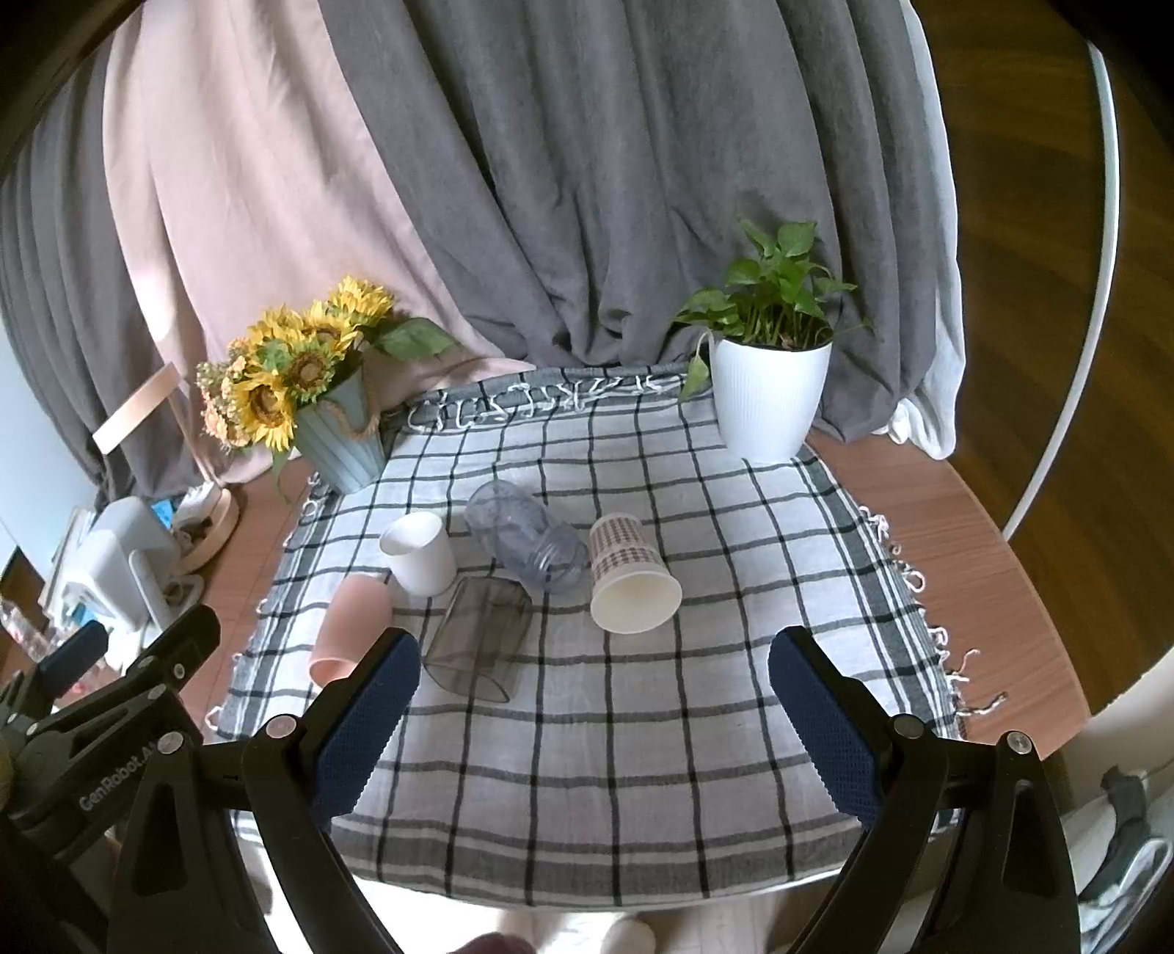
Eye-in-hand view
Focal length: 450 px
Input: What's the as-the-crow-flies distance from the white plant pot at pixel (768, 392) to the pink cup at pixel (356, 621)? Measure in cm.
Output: 45.3 centimeters
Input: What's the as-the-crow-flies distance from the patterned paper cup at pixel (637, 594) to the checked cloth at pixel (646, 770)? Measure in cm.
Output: 13.9 centimeters
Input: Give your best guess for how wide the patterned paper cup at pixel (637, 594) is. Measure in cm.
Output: 6.1 centimeters
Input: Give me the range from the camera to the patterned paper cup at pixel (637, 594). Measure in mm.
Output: 356 millimeters
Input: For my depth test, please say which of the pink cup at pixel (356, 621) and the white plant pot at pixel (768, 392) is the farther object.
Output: the white plant pot
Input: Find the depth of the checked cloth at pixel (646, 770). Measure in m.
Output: 0.288 meters
